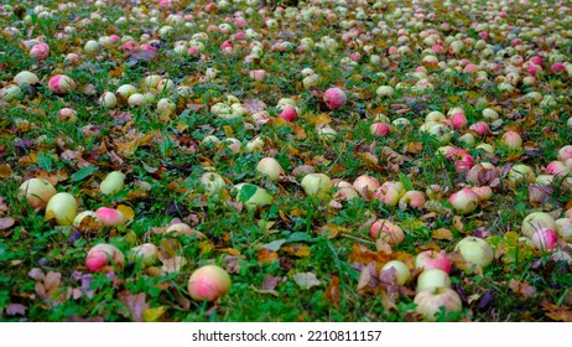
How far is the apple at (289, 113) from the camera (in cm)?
418.2
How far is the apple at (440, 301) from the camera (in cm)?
232.0
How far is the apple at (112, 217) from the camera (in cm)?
275.4
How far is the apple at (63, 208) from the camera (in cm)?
275.4
